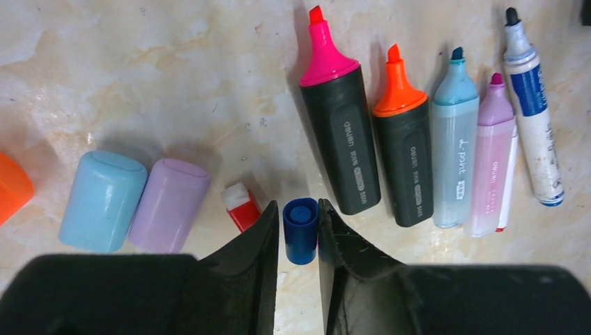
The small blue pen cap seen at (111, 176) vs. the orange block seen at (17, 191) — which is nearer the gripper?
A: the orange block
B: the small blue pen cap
B
